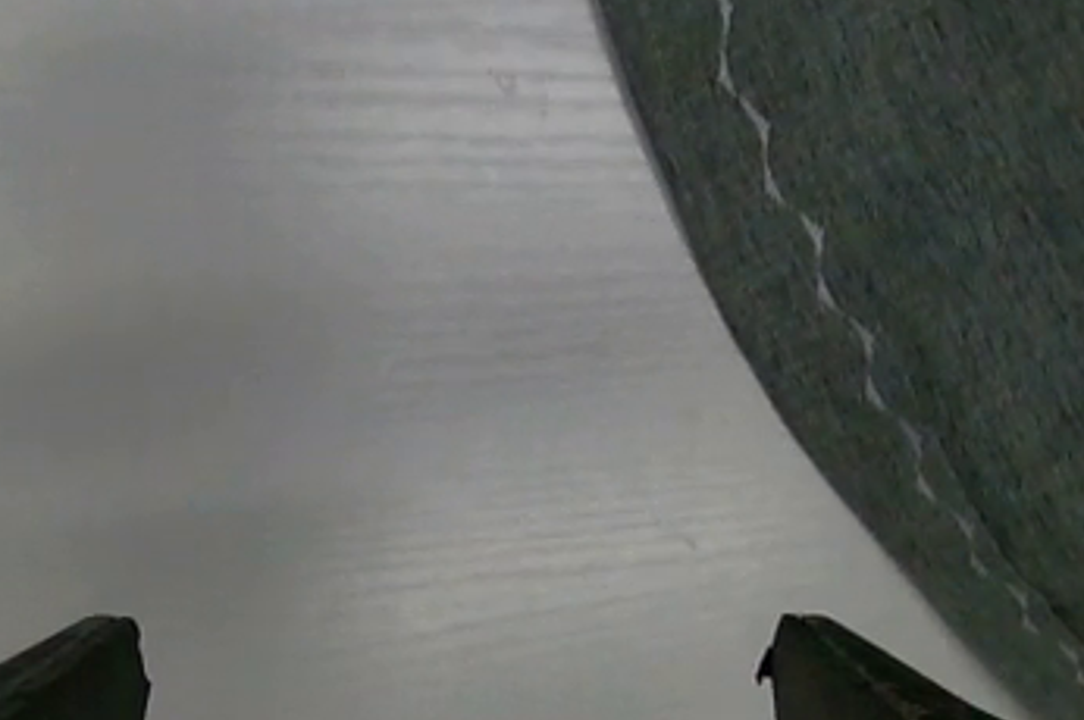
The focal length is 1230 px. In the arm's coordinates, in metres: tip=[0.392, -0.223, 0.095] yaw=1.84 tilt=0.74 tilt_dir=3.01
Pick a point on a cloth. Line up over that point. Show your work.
Cloth: at (1063, 67)
Where the gripper would land: (325, 505)
Gap right in the image ≈ 0.151 m
Gap up in the image ≈ 0.080 m
Image right, in the arm's axes = (cos(yaw), sin(yaw)) = (cos(1.84), sin(1.84)) = (-0.266, 0.964)
Image up, in the arm's axes = (-sin(yaw), cos(yaw)) = (-0.964, -0.266)
Move = gap right × image right + gap up × image up = 0.151 × (-0.266, 0.964) + 0.080 × (-0.964, -0.266) = (-0.117, 0.124) m
New position = tip + move = (0.392, -0.223) + (-0.117, 0.124) = (0.275, -0.099) m
Distance to move = √((-0.117)² + 0.124²) = 0.170 m
Lined up already (within 0.02 m)? 0.170 ≥ 0.02, so no
